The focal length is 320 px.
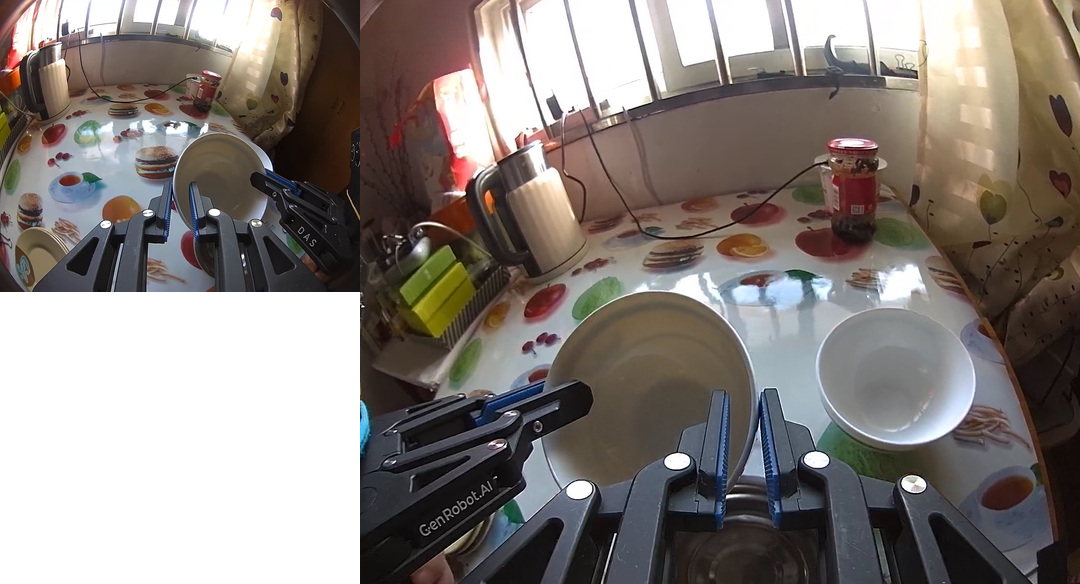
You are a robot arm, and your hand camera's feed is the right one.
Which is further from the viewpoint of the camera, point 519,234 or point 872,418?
point 519,234

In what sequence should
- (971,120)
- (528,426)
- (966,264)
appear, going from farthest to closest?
(966,264), (971,120), (528,426)

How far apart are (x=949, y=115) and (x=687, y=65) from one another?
509 millimetres

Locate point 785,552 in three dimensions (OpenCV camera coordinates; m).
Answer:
(0.038, 0.158, 0.140)

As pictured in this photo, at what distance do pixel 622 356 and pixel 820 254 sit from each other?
31.0 cm

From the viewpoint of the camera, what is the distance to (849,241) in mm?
403

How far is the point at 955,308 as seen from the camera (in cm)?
26.7

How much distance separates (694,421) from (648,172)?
0.598 meters

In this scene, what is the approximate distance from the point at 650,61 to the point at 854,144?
435mm

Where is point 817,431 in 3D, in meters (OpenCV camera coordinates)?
(0.073, 0.105, 0.214)

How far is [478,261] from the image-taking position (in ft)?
1.843

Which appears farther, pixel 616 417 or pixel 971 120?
pixel 971 120

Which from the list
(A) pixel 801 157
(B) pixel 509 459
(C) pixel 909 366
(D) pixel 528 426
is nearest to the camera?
(B) pixel 509 459

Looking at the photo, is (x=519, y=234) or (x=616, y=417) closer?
(x=616, y=417)

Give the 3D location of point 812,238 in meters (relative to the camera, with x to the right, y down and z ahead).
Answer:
(0.130, -0.078, 0.431)

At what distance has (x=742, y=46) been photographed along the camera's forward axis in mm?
507

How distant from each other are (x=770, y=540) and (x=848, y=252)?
34.4cm

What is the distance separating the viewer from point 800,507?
60 mm

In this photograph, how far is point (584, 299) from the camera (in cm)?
43.0

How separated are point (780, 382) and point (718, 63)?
22.02 inches

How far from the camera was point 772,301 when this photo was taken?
0.343m

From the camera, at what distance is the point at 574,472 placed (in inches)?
4.82

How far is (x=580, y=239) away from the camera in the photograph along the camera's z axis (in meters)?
0.548
